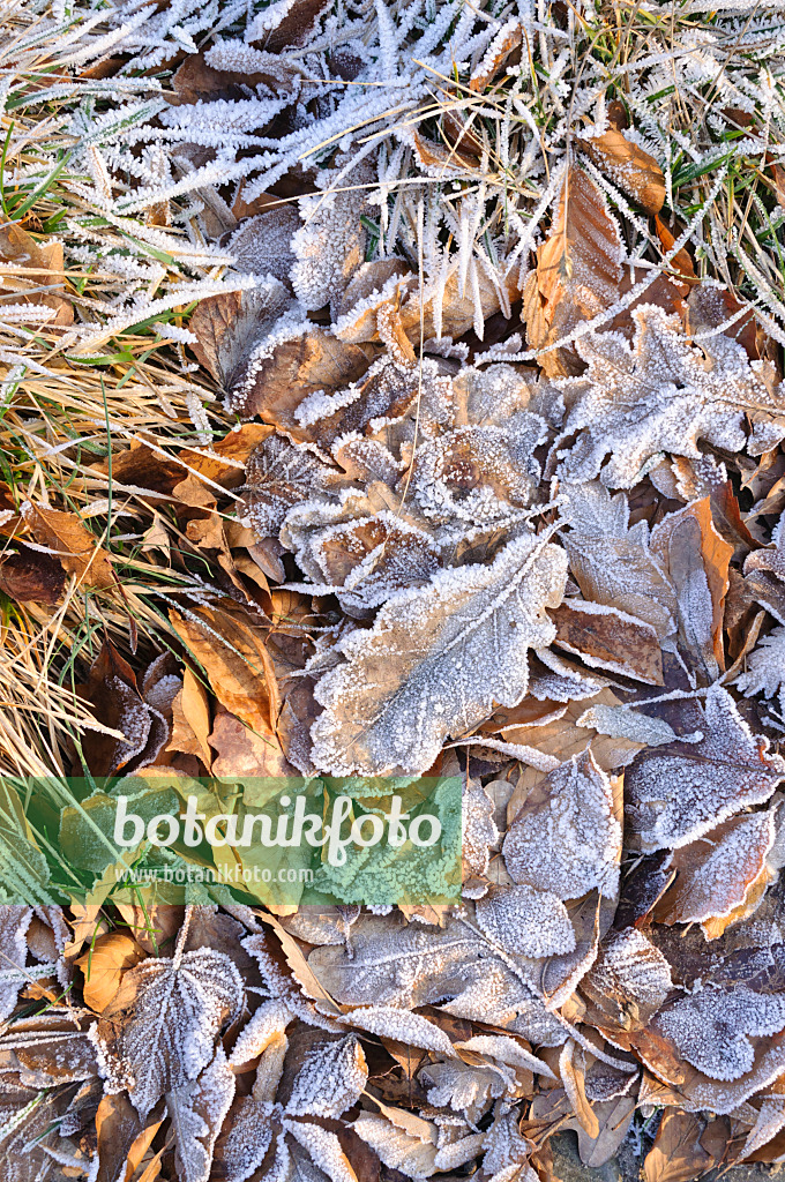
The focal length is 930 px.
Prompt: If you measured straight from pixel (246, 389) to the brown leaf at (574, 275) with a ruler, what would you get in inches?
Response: 4.7 inches

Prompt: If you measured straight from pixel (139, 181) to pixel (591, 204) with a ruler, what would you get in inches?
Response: 6.0 inches

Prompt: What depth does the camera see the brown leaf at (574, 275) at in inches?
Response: 12.5 inches

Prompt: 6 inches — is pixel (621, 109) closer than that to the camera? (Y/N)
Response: N

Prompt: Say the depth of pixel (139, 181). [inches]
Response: 12.3 inches

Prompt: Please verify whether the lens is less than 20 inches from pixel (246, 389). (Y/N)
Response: Y

